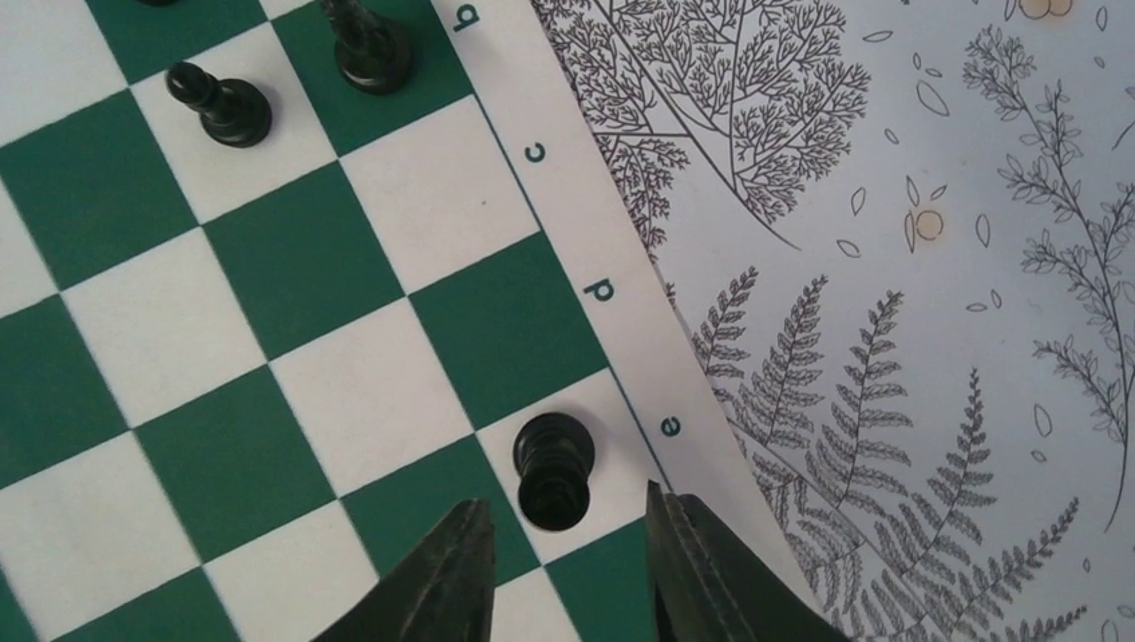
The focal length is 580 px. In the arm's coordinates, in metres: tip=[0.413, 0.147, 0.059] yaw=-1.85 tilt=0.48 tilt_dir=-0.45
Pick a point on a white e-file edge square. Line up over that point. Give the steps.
White e-file edge square: at (609, 415)
Where the gripper would land: (578, 517)
Error right in the picture: about 0.010 m
Error up in the picture: about 0.013 m
Picture right, in the arm's axes = (cos(yaw), sin(yaw)) = (cos(-1.85), sin(-1.85)) = (-0.276, -0.961)
Picture up, in the arm's axes = (-sin(yaw), cos(yaw)) = (0.961, -0.276)
Move = error right * picture right + error up * picture up = 0.010 * (-0.276, -0.961) + 0.013 * (0.961, -0.276) = (0.010, -0.013) m
Target = tip + move = (0.413, 0.147) + (0.010, -0.013) = (0.423, 0.134) m
Length of the move = sqrt(0.010^2 + (-0.013)^2) = 0.016 m
Lined up to begin with (within 0.02 m)? 0.016 < 0.02, so yes
